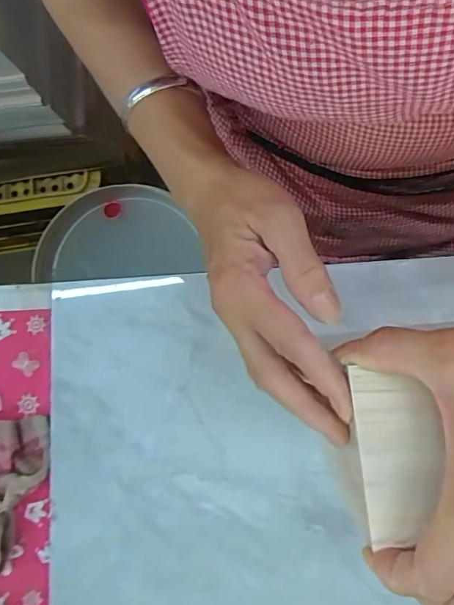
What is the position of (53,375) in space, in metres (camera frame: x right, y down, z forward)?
(-0.130, 0.052, 0.381)

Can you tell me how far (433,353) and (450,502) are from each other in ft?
0.193

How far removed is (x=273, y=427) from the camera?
0.369 metres

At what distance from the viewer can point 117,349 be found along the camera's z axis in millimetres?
373

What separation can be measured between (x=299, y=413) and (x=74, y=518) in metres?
0.209

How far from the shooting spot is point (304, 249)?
0.250 metres

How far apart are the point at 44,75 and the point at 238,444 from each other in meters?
0.430

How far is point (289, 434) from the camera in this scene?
1.208ft

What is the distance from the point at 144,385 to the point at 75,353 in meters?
0.058

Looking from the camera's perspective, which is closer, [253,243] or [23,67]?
[253,243]

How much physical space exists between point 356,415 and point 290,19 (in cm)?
18.6

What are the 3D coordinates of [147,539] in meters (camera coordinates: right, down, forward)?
(-0.055, 0.165, 0.374)

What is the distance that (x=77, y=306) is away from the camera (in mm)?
371

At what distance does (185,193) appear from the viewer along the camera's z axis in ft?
0.976

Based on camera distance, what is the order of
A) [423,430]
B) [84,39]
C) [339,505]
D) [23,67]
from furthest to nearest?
[23,67] → [339,505] → [84,39] → [423,430]

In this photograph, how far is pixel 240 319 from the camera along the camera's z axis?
0.262m

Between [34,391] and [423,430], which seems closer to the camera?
[423,430]

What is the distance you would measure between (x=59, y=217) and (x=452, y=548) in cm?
64.7

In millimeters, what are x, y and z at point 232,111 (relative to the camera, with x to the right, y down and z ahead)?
(4, -159, 376)

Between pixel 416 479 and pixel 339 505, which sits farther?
pixel 339 505

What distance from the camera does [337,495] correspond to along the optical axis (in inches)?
14.35

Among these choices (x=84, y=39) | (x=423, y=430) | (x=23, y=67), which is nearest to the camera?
(x=423, y=430)

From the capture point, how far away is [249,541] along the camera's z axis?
1.216 ft
